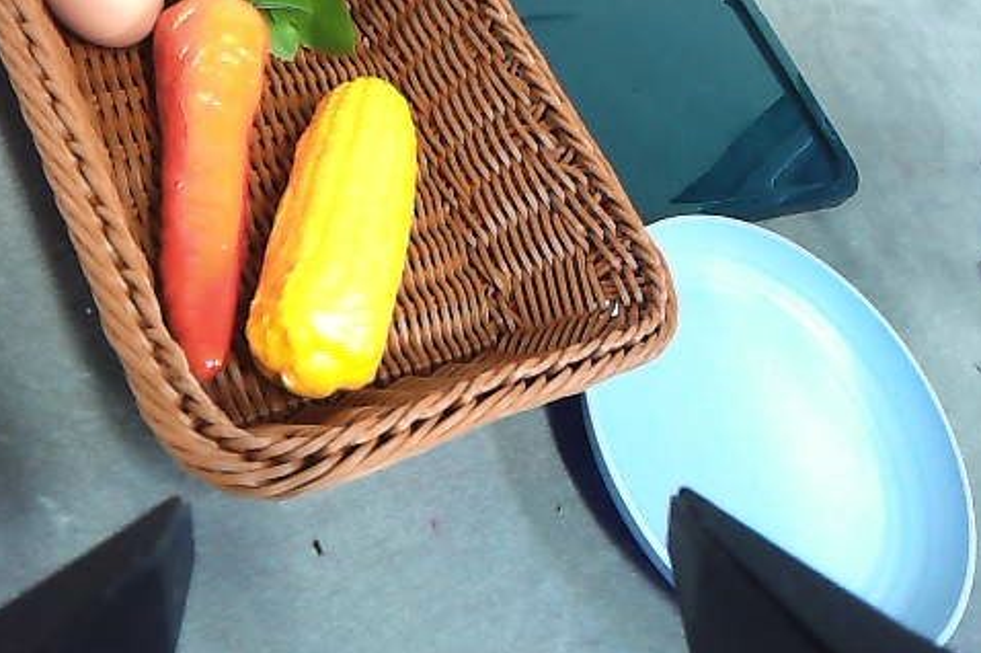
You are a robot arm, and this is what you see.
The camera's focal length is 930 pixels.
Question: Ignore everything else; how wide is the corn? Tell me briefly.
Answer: It's about 4.5 centimetres across.

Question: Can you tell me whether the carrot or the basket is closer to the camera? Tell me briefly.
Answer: The carrot is closer.

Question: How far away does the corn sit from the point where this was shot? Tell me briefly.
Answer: 29.5 centimetres from the camera.

